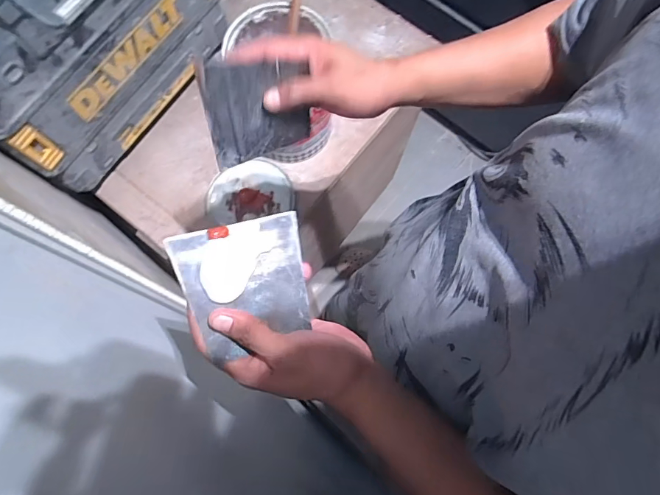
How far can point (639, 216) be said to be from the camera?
0.720 feet

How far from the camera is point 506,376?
11.40 inches

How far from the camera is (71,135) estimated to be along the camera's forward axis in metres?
0.626

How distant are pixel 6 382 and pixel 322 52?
328 millimetres

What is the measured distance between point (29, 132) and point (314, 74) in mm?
440

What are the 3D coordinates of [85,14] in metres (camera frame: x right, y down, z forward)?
(-0.316, -0.302, 0.537)

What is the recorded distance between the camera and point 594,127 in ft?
0.832

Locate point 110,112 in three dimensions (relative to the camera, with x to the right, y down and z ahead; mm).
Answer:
(-351, -216, 661)

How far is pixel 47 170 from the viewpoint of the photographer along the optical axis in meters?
0.623

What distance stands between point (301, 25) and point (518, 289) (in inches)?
21.28

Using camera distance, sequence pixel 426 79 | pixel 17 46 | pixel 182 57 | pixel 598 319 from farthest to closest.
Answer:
pixel 182 57, pixel 17 46, pixel 426 79, pixel 598 319

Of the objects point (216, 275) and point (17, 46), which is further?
point (17, 46)

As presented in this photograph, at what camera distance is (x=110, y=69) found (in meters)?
0.619

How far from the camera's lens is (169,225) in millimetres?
742

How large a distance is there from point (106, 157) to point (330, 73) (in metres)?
0.518

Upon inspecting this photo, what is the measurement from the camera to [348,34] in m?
0.842

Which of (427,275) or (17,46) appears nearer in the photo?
(427,275)

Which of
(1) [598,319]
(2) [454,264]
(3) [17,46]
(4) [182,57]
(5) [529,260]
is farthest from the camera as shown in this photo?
(4) [182,57]

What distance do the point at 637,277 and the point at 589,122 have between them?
0.336 feet

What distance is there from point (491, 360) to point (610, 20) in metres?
0.287

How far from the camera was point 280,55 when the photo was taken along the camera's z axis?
36.3cm

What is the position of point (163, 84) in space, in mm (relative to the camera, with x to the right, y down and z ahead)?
(-294, -288, 732)
